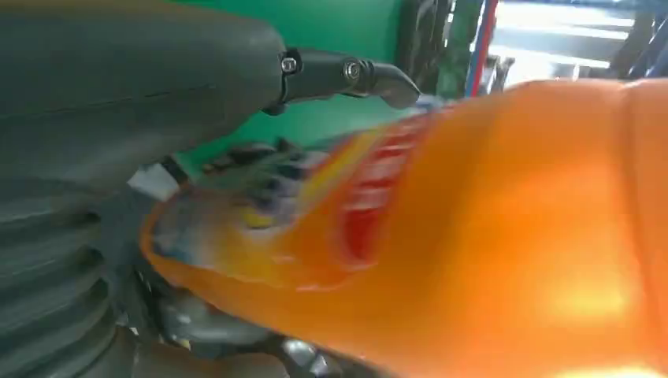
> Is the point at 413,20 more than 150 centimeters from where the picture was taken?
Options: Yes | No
No
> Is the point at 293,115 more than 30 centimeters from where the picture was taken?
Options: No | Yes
Yes
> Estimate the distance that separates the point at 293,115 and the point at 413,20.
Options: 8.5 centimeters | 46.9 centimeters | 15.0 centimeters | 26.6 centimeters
46.9 centimeters
